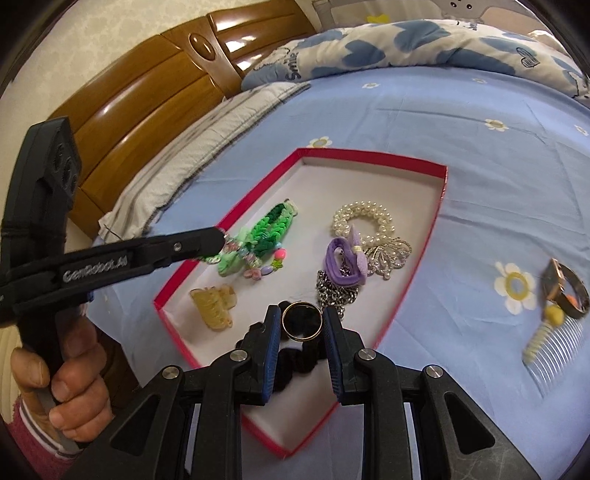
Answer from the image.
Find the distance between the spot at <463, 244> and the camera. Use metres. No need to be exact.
Close to 0.16 m.
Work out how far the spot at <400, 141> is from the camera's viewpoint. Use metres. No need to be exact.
0.28 m, roughly.
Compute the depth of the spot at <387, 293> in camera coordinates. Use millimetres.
165 mm, roughly.
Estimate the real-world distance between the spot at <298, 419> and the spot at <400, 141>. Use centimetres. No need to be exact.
Estimated: 35 cm.
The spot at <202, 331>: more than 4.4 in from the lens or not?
yes
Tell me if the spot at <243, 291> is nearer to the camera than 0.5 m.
yes
